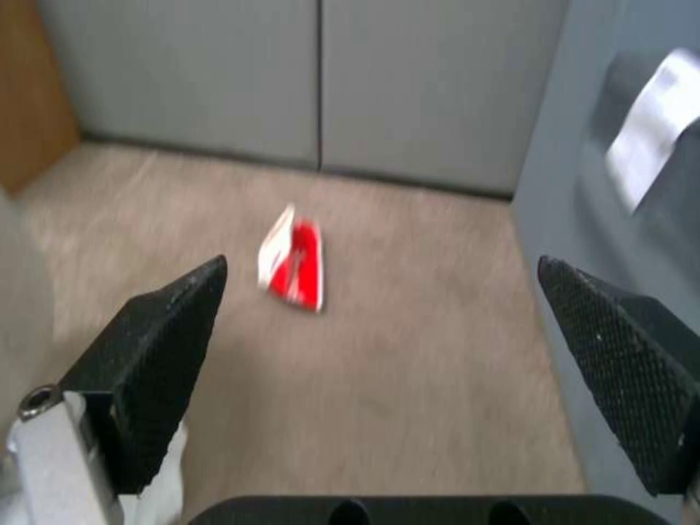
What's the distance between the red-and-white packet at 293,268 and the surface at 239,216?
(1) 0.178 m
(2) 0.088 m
1
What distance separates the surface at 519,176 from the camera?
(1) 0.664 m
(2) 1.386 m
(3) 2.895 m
1
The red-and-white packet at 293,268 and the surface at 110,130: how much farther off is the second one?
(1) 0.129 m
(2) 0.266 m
2
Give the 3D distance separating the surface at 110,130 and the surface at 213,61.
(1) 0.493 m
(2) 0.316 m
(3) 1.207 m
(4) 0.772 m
2
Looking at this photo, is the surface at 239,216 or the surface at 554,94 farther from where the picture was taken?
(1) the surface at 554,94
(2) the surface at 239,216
2
